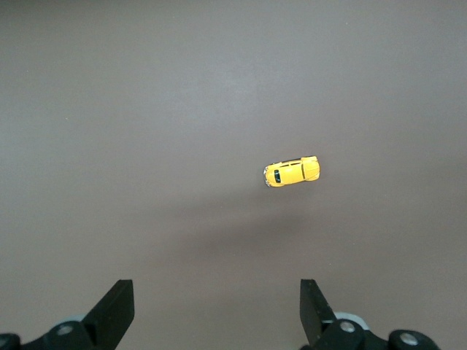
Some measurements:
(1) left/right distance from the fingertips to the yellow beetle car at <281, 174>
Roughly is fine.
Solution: right 10cm
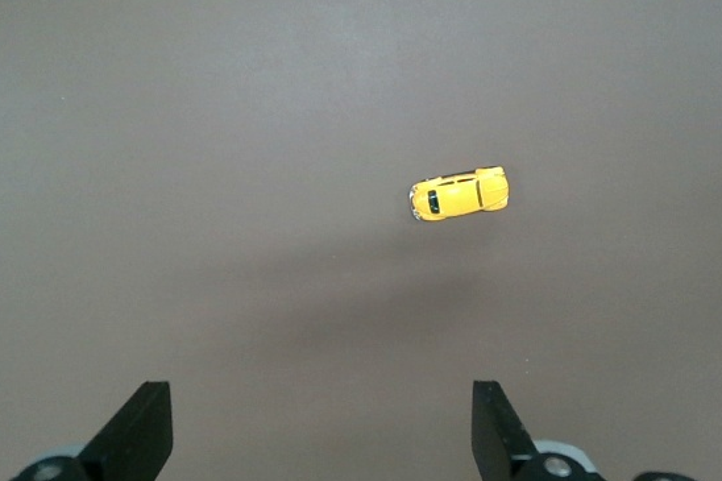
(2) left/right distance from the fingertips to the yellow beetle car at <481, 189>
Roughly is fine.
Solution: right 14cm
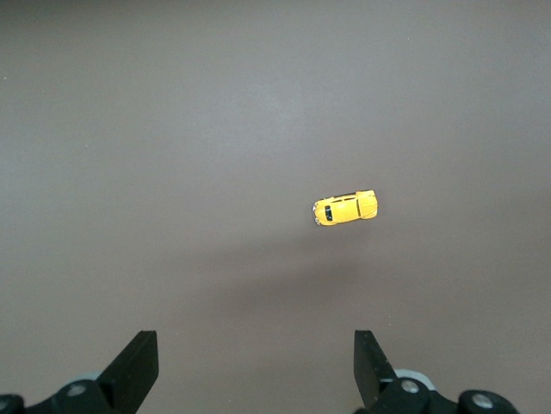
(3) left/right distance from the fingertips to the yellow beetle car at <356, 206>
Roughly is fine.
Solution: right 14cm
